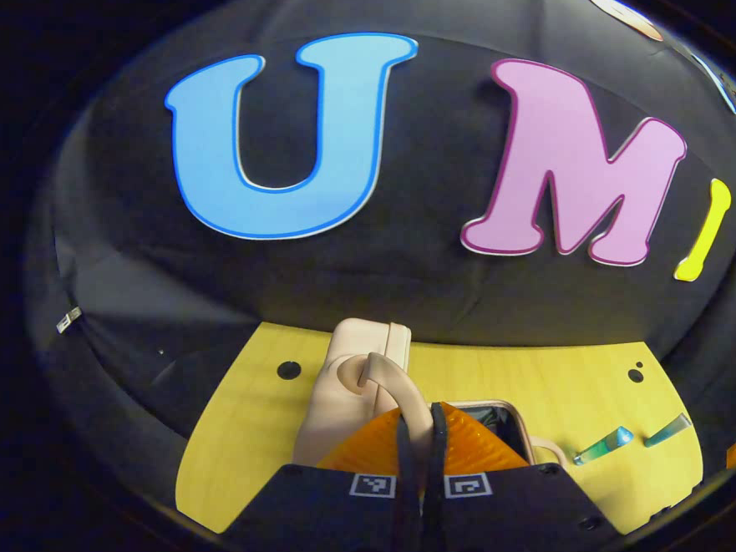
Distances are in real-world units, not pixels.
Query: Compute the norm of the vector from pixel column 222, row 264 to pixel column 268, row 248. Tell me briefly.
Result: It's about 131 millimeters.
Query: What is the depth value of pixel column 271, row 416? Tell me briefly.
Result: Approximately 440 millimeters.
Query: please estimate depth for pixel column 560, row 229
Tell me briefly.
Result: Close to 297 millimeters.
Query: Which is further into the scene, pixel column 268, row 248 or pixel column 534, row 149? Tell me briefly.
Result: Pixel column 268, row 248 is the more distant one.
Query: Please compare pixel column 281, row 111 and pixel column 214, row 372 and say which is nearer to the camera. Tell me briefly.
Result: Looks like pixel column 281, row 111.
